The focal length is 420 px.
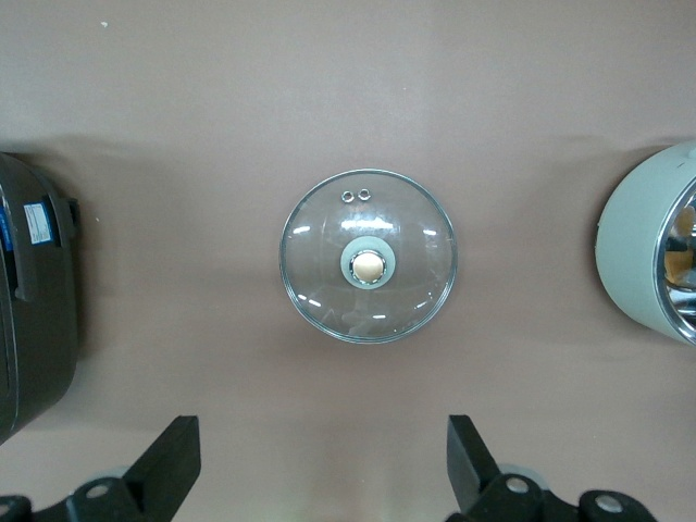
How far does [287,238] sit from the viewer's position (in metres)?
0.566

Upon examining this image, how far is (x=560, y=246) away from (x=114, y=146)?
607 mm

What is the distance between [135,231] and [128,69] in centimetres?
20.7

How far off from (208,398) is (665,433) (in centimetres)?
67.6

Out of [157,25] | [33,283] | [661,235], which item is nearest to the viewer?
[661,235]

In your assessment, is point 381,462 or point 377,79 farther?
point 381,462

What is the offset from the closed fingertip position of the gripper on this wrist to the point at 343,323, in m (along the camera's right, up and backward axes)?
(-0.001, -0.018, -0.425)

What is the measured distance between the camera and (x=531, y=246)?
1.857 ft

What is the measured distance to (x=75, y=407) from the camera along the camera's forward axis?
0.626 m

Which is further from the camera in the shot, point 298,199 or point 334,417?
point 334,417

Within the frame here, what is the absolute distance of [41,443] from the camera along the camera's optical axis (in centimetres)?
63.9

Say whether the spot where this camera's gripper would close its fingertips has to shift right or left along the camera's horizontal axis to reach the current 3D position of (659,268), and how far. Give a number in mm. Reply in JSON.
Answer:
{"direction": "right", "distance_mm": 333}

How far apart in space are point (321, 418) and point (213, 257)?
0.281m

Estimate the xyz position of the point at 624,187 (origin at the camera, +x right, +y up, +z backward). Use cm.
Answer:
(33.3, 9.5, -50.9)

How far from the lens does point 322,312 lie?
0.587 m

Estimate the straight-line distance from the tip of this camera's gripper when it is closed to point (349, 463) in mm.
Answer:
529

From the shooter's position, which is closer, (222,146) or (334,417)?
(222,146)

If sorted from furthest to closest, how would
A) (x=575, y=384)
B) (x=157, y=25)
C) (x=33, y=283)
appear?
1. (x=575, y=384)
2. (x=157, y=25)
3. (x=33, y=283)

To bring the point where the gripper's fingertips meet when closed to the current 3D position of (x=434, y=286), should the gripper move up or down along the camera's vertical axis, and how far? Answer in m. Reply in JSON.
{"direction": "up", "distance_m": 0.034}

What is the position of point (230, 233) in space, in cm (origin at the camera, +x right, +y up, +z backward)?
(-16.4, 4.4, -56.9)

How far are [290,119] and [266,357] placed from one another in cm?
32.9

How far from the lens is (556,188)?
0.550m

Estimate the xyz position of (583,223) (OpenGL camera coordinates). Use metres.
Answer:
(0.309, 0.056, -0.559)

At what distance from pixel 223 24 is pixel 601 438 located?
77.6cm

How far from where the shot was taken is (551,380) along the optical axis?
0.604 m

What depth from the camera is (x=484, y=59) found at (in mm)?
520

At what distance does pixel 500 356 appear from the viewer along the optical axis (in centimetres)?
59.8
